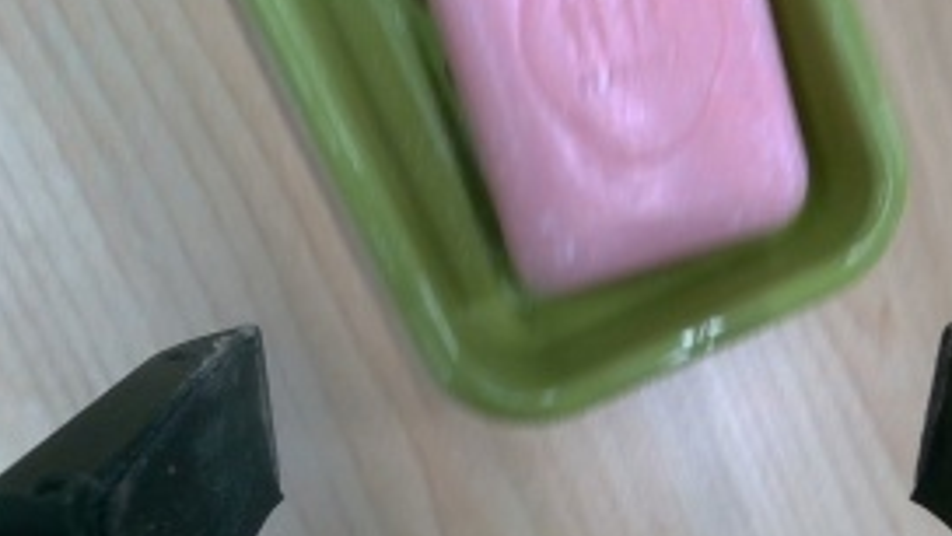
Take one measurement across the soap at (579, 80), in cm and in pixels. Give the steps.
Real size ~ 5.2 cm
Endpoints: (472, 111), (771, 26)
Size in pixels = sqrt((771 - 472)**2 + (111 - 26)**2) = 311 px
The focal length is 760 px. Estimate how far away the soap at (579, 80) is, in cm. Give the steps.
Depth = focal length * real size / size in pixels = 760 * 5.2 / 311 = 12.7 cm
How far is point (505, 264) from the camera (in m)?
0.141
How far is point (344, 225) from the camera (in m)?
0.161
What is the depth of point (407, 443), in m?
0.170
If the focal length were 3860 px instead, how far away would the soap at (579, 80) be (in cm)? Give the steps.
Depth = focal length * real size / size in pixels = 3860 * 5.2 / 311 = 64.5 cm
